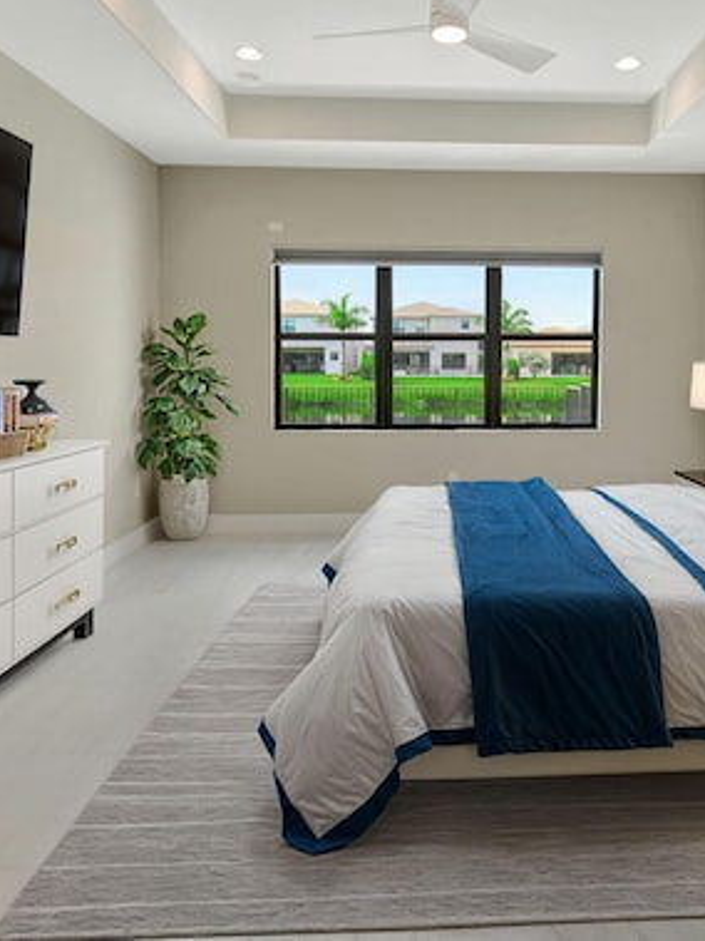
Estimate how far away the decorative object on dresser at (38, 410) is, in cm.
355.5
